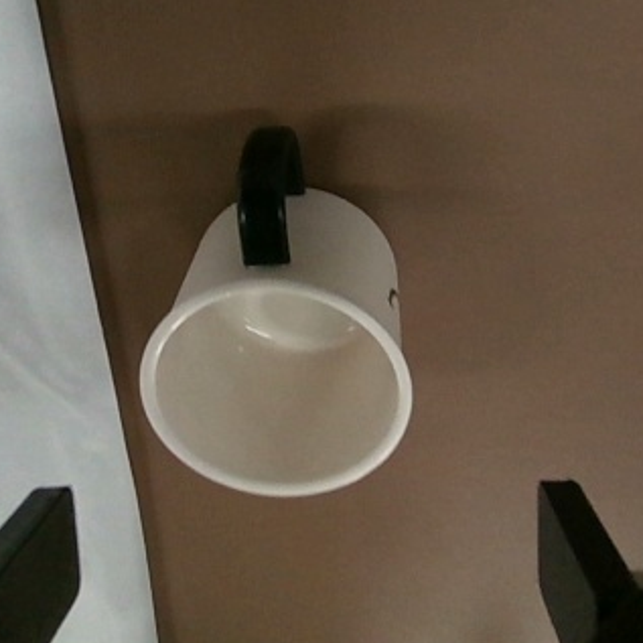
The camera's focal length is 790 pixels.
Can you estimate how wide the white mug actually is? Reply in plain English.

The white mug is approximately 9.1 centimetres in width.

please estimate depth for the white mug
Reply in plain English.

The estimated depth of the white mug from the camera is 36.9 centimetres.

